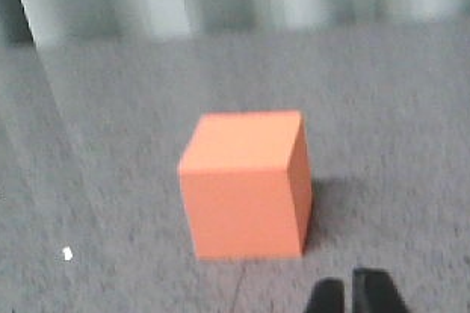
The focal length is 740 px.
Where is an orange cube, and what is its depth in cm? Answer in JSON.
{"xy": [245, 170], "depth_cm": 39.3}
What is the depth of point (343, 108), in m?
0.570
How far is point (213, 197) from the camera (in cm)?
40.2
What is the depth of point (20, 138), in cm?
58.0
